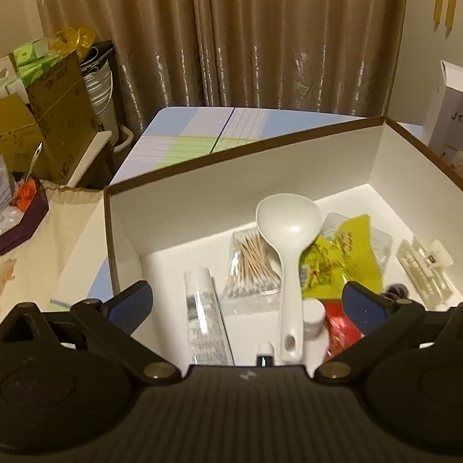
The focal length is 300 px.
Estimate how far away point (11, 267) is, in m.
0.661
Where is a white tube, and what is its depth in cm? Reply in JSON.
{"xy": [205, 317], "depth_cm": 27.6}
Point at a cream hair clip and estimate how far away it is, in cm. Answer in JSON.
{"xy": [424, 265], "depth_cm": 30.0}
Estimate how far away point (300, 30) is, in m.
0.892
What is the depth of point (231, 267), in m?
0.321
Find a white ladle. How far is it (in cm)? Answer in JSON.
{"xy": [288, 229], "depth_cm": 32.4}
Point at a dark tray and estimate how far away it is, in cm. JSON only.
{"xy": [12, 224], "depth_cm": 69.0}
